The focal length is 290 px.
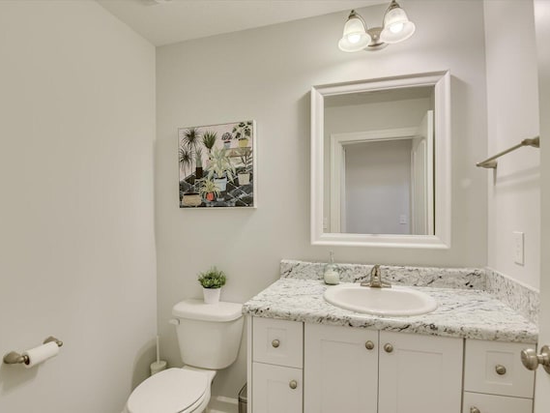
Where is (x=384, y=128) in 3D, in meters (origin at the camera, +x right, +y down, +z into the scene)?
(0.57, -0.41, 1.53)

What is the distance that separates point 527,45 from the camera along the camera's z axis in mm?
1070

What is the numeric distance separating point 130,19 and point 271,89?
0.89 metres

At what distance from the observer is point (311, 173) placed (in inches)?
63.4

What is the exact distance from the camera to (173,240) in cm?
191

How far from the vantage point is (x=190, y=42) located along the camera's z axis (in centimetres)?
188

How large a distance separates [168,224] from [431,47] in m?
1.81

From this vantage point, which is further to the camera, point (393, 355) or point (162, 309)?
point (162, 309)

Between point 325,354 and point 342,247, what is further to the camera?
point 342,247

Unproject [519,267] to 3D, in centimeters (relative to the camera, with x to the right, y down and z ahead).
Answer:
(95, 24, 113)

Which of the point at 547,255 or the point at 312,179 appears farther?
the point at 312,179

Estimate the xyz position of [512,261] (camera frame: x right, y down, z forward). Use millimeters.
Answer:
(962, 223, 1188)

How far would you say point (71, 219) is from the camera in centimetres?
137

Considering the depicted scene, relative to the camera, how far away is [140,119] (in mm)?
1818

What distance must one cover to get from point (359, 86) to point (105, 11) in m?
1.43

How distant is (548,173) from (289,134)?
3.99 feet

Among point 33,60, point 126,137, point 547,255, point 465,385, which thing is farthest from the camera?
point 126,137

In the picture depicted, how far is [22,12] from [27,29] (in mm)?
62

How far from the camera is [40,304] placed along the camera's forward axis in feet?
4.05

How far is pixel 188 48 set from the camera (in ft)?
6.17

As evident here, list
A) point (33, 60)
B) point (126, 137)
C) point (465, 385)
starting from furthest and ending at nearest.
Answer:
point (126, 137)
point (33, 60)
point (465, 385)

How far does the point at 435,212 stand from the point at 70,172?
1780 millimetres

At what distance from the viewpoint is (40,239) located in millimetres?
1236
